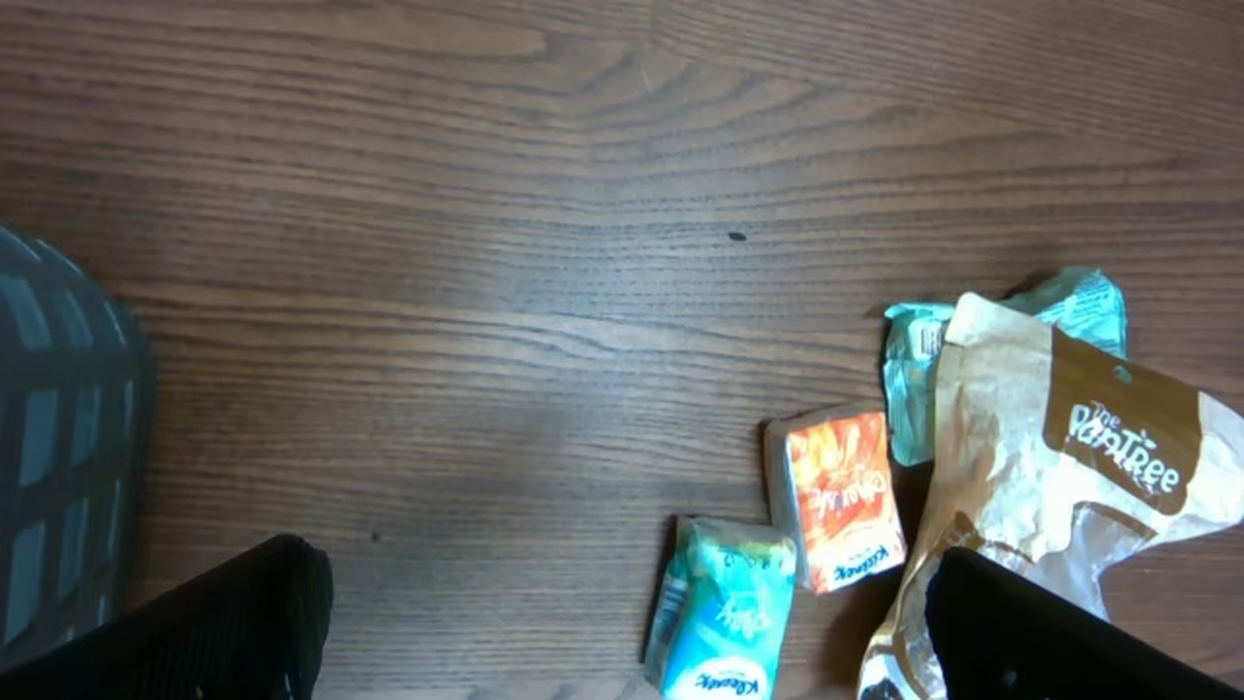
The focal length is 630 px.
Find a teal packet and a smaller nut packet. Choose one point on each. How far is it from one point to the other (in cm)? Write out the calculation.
Teal packet: at (727, 586), depth ~ 25.8 cm
Smaller nut packet: at (827, 463), depth ~ 27.7 cm
Gap in the image plane ~ 6.6 cm
Depth gap = 27.7 - 25.8 = 1.9 cm
Distance = sqrt(gap in the image plane**2 + depth gap**2) = sqrt(6.6**2 + 1.9**2) = 6.9 cm
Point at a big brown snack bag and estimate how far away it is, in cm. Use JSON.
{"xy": [1091, 467], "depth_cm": 25.7}
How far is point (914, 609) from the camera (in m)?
0.283
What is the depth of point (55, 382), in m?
0.155
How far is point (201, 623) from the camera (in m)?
0.071
